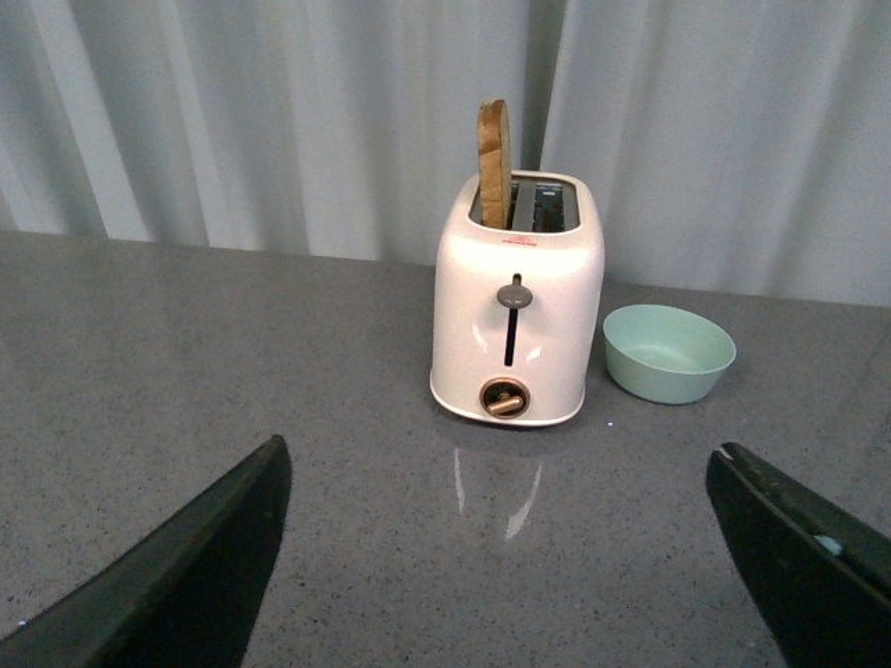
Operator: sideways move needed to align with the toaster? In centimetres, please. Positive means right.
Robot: 4.0
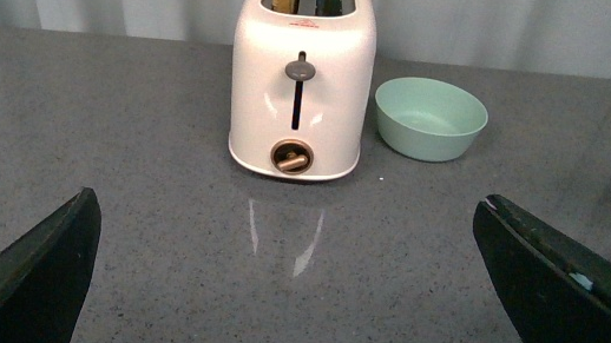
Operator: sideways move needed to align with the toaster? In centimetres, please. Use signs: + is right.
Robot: 4.0
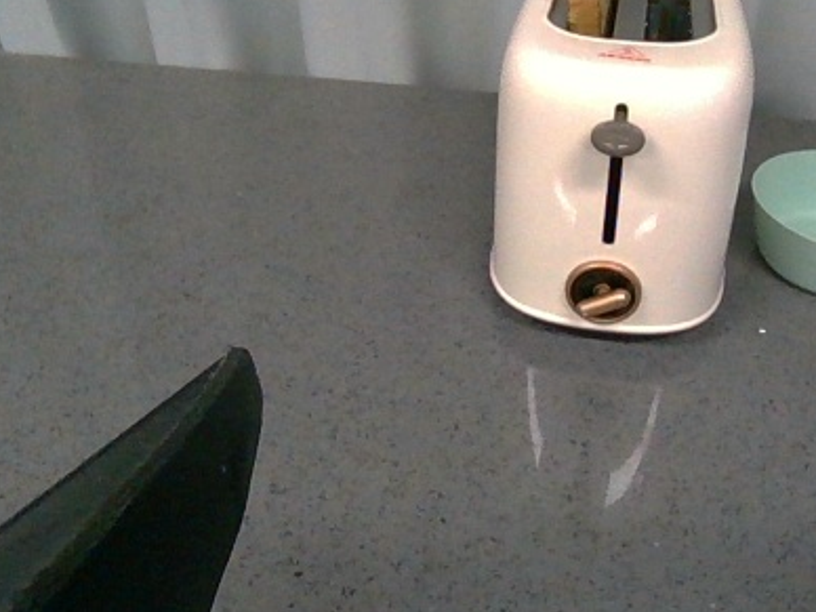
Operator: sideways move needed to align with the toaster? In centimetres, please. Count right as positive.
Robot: 4.1
